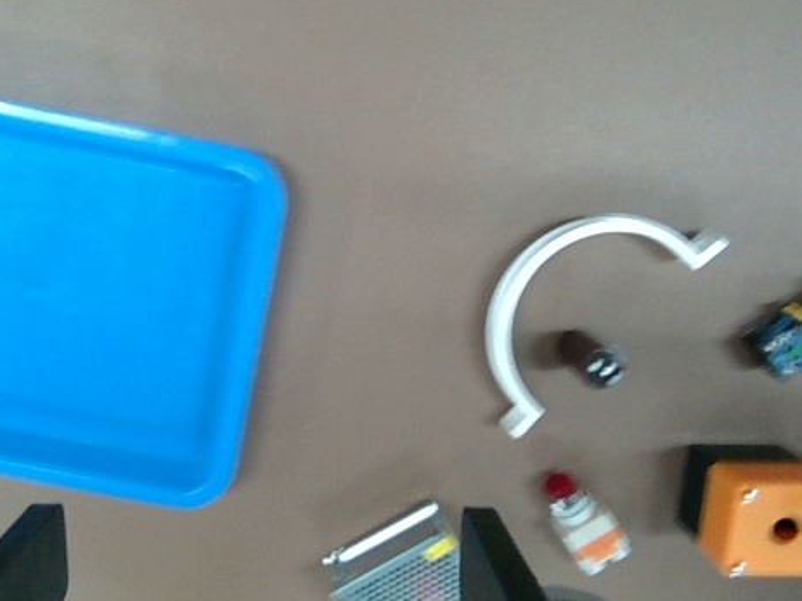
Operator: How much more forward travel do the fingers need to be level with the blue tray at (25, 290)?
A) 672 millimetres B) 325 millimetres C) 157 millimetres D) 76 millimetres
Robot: B
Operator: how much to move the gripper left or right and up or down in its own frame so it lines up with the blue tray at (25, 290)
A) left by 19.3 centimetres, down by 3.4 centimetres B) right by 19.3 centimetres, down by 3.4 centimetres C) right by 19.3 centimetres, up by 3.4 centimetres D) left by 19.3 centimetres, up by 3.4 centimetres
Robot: D
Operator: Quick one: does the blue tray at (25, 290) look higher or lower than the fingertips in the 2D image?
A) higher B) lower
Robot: A
